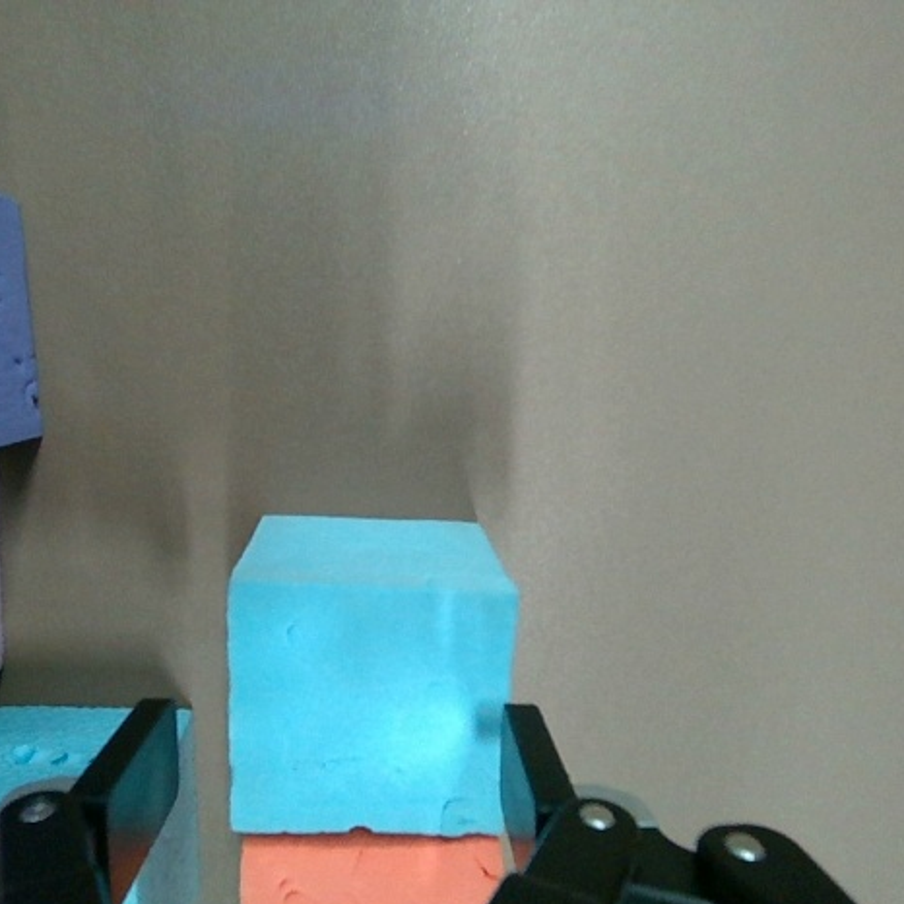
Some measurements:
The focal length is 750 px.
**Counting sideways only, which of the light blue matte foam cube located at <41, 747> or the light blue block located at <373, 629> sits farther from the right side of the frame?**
the light blue matte foam cube

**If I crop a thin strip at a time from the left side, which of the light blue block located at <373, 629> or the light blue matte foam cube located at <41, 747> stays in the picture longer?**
the light blue block

